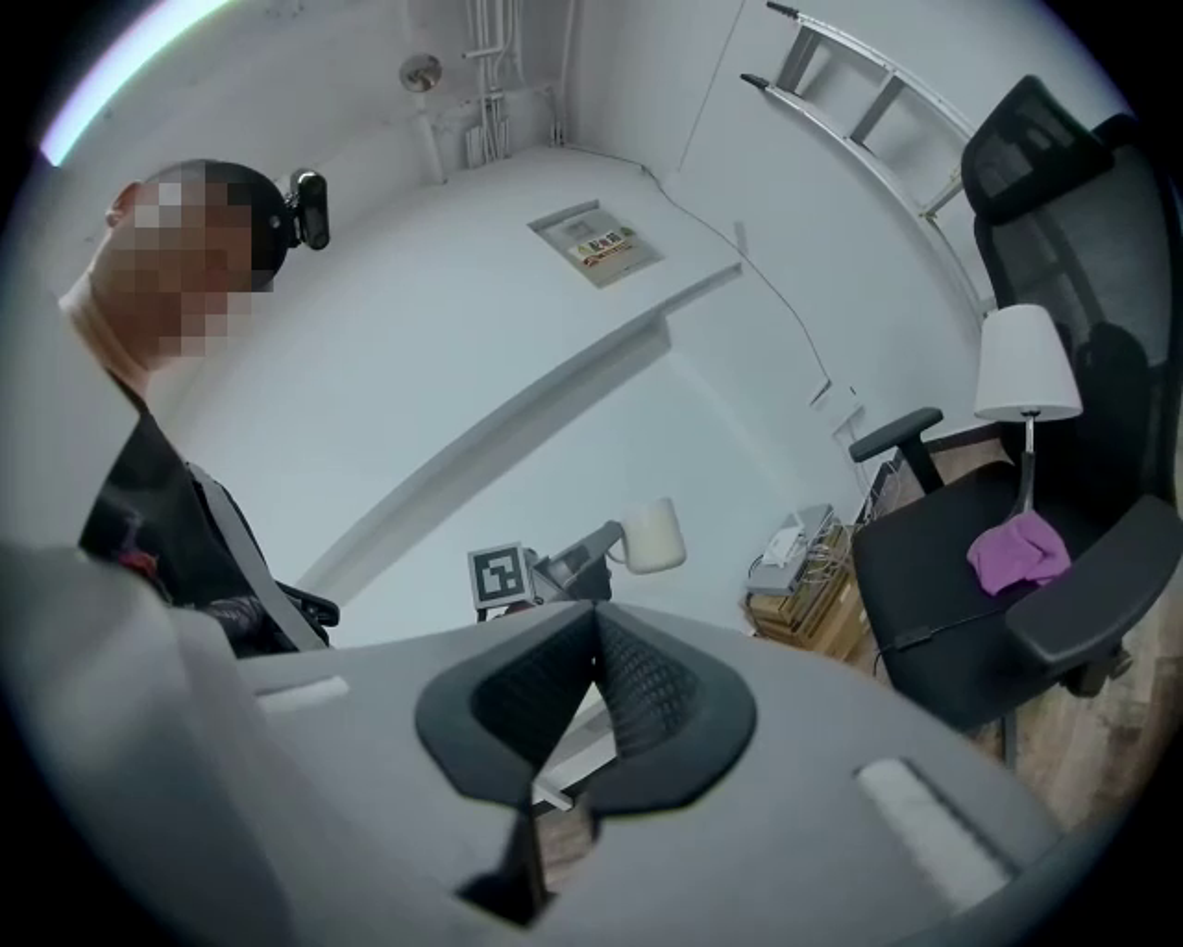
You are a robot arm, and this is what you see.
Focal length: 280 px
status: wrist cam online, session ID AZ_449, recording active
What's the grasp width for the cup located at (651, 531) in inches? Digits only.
2.9
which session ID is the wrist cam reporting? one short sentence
The session ID is AZ_449.
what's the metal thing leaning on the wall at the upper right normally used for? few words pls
Climbing to reach high places
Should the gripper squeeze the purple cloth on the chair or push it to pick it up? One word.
Squeeze
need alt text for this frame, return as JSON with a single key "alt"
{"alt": "Fisheye view over a gripper in a white-walled room, with a person at left wearing a head-mounted device, a cream mug, and a black office chair holding a lamp and a purple cloth."}
